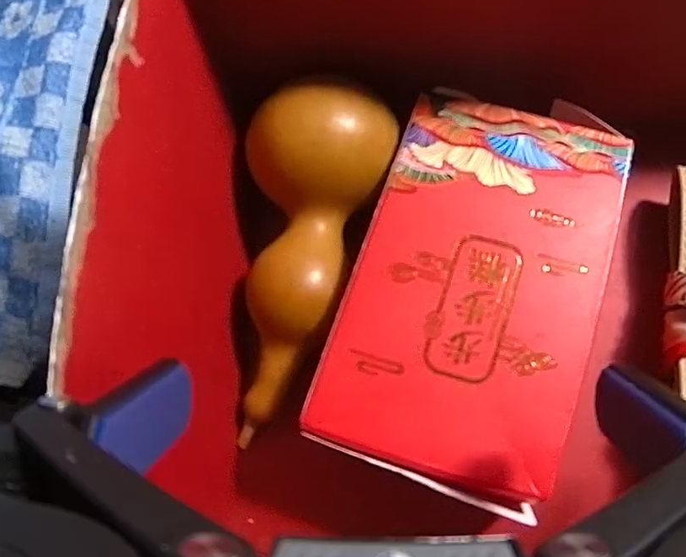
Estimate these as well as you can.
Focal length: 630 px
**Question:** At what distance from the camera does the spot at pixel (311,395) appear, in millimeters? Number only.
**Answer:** 187

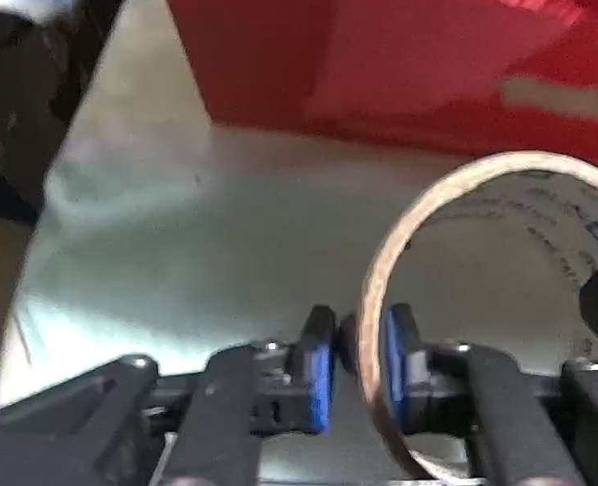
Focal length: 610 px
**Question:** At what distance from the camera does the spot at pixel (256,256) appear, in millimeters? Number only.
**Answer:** 228

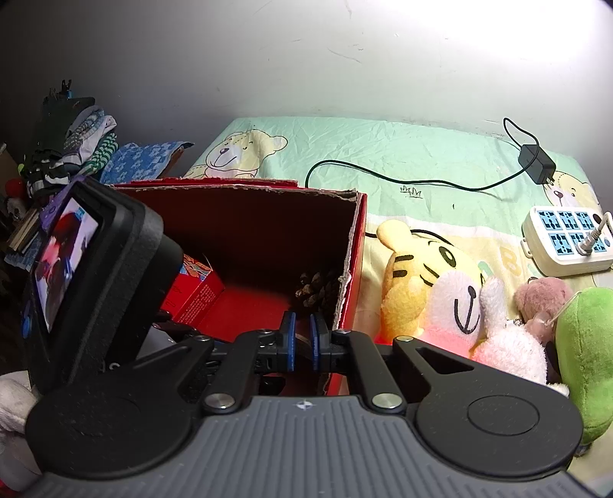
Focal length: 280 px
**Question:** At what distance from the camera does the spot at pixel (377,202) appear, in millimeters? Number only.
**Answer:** 363

